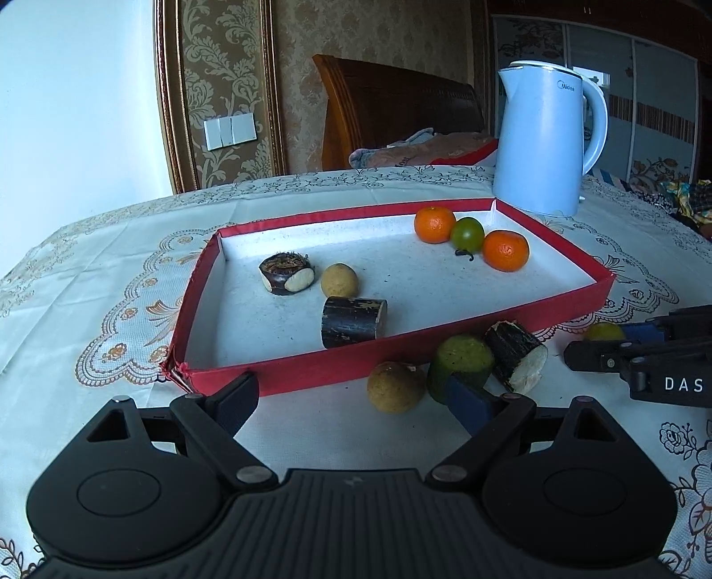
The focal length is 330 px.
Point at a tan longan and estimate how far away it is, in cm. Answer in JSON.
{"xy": [339, 281], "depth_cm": 24.1}
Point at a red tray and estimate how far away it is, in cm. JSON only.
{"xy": [312, 370], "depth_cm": 16.9}
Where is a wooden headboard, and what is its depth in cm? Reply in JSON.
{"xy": [392, 112], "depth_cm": 135.0}
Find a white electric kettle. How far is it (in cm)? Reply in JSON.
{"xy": [545, 138], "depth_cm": 38.1}
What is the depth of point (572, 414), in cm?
7.6
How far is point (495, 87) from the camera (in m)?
2.78
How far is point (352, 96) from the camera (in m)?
1.14
